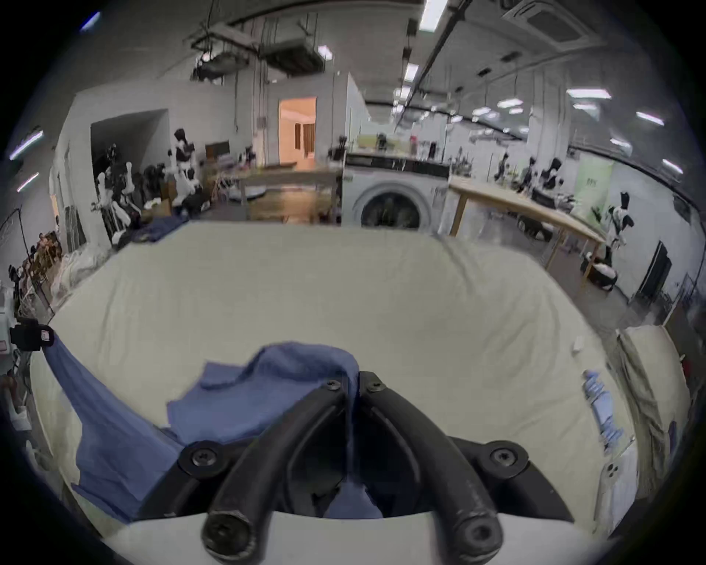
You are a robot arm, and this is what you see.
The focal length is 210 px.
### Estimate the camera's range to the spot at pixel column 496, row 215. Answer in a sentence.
From where the picture was taken, the spot at pixel column 496, row 215 is about 143 inches away.

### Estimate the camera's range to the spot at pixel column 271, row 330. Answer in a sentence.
From where the picture was taken, the spot at pixel column 271, row 330 is about 14 inches away.

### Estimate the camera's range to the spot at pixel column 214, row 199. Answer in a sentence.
From where the picture was taken, the spot at pixel column 214, row 199 is about 137 inches away.

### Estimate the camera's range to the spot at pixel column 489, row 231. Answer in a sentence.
From where the picture was taken, the spot at pixel column 489, row 231 is about 112 inches away.

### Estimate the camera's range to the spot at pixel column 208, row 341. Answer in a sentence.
From where the picture was taken, the spot at pixel column 208, row 341 is about 13 inches away.

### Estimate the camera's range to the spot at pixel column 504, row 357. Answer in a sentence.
From where the picture was taken, the spot at pixel column 504, row 357 is about 13 inches away.

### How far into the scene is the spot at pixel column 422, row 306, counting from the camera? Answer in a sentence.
The picture puts the spot at pixel column 422, row 306 at a depth of 17 inches.

